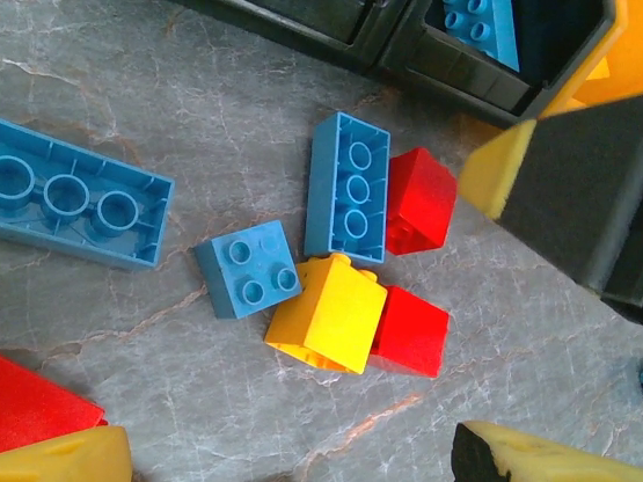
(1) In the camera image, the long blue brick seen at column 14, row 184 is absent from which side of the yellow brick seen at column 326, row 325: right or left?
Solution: right
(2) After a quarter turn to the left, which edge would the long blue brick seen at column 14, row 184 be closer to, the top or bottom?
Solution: bottom
